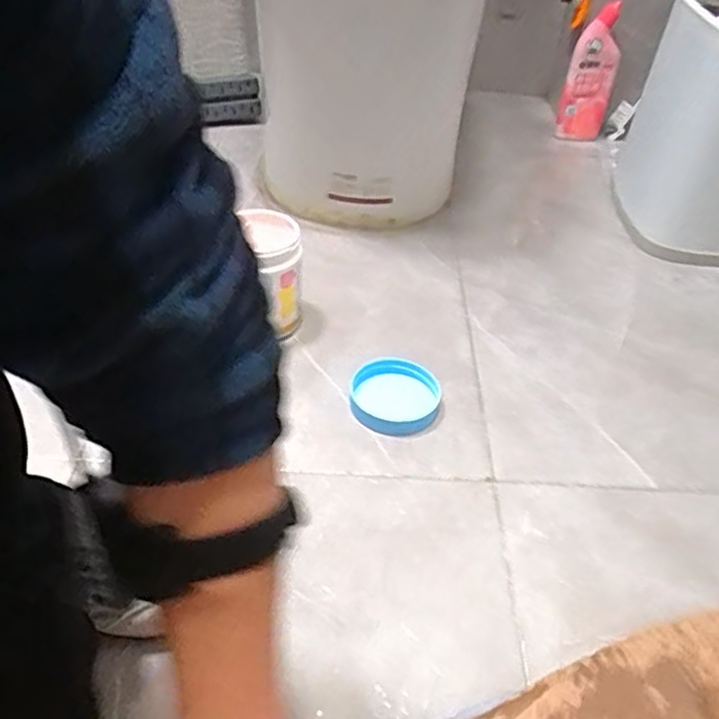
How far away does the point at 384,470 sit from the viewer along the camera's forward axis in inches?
25.45

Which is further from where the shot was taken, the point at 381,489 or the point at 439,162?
the point at 439,162

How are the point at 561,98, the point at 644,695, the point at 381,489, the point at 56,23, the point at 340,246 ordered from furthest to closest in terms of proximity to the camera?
the point at 561,98
the point at 340,246
the point at 381,489
the point at 644,695
the point at 56,23

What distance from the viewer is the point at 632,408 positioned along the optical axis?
2.353ft

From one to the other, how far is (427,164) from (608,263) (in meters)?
0.29

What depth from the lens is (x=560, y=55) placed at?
110.7cm

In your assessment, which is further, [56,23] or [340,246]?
[340,246]

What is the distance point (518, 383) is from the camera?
74.3 cm

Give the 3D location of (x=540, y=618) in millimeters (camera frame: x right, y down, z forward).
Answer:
(148, 211, 539)

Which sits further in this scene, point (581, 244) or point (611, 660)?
point (581, 244)

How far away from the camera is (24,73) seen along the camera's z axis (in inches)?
6.92

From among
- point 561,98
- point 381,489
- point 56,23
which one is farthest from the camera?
point 561,98

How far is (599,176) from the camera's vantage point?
1106 millimetres

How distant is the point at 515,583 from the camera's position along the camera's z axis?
559 millimetres

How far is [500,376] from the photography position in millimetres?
746

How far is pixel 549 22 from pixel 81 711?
3.749 ft

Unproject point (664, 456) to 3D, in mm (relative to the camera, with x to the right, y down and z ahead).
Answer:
(312, 99, 671)

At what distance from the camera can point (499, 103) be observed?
3.989 feet

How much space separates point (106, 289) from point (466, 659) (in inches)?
16.70

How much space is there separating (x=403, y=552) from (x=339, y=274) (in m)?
0.40

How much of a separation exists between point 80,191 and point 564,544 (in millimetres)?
526

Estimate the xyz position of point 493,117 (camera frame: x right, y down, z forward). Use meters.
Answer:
(0.246, -0.444, 1.218)

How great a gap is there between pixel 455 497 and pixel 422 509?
0.120ft
